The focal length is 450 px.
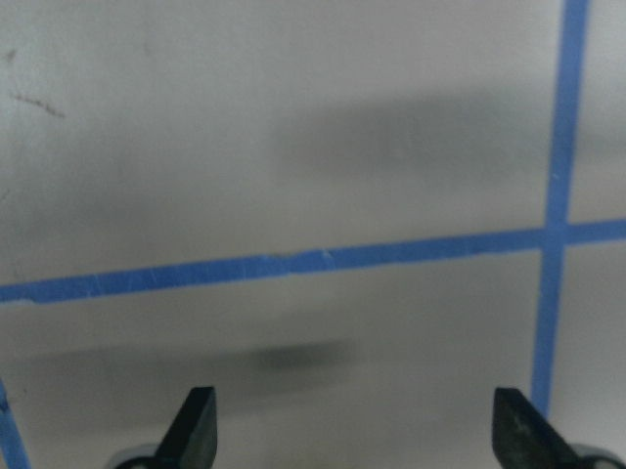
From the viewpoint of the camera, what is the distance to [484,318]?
8.49 inches

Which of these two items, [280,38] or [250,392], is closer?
[280,38]

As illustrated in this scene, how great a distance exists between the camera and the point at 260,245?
19.9 cm

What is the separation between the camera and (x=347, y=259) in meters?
0.203

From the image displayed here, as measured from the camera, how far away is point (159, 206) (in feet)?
0.636

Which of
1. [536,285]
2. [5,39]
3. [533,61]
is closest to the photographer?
[5,39]

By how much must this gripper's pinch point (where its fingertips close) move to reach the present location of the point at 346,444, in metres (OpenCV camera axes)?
(0.003, 0.046, 0.065)

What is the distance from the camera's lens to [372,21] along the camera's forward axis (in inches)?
7.28

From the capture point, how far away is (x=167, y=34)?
0.588ft

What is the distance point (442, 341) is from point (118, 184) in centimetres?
16.2

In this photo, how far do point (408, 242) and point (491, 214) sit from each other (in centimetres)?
4.0

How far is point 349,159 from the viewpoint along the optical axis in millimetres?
197

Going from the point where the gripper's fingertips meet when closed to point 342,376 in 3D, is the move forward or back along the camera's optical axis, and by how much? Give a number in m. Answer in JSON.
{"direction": "forward", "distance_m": 0.055}

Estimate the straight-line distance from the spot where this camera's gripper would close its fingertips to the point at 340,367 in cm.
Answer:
5.4

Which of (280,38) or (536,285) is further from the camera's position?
(536,285)

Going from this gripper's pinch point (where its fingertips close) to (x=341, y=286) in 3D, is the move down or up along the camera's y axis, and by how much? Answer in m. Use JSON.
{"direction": "up", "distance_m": 0.035}

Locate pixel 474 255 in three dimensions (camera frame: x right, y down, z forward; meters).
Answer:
(0.073, 0.009, 0.208)

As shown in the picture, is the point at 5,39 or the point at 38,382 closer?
the point at 5,39

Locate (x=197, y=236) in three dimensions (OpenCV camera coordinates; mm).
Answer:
(-51, 0, 196)

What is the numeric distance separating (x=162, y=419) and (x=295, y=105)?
0.157m

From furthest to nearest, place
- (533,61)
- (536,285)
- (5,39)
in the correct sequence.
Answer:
(536,285) → (533,61) → (5,39)

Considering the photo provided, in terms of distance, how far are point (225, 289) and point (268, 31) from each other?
0.360 ft

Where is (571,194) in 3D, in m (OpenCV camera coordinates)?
(0.117, -0.019, 0.207)

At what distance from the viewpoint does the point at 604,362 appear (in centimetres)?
23.1

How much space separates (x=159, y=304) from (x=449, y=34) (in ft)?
0.555

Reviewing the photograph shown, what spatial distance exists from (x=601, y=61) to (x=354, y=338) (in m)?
0.163

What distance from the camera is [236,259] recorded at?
0.653ft
